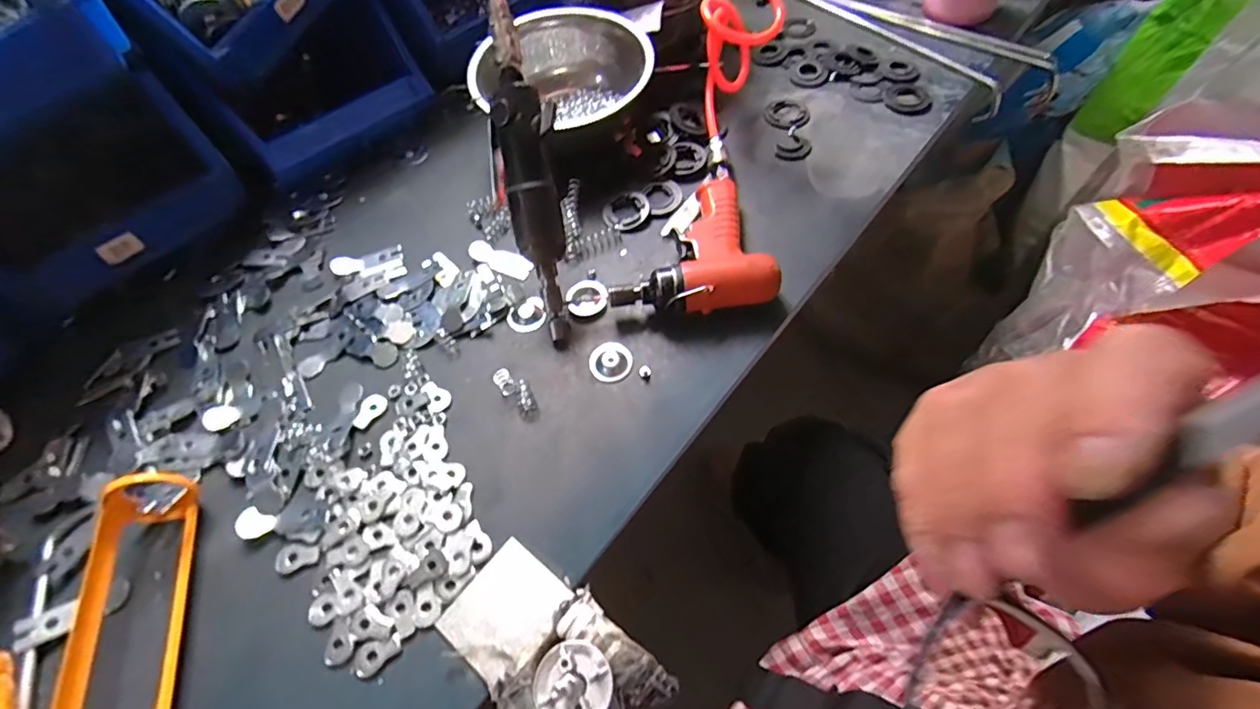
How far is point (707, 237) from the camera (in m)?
0.48
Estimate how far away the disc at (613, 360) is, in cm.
46.6
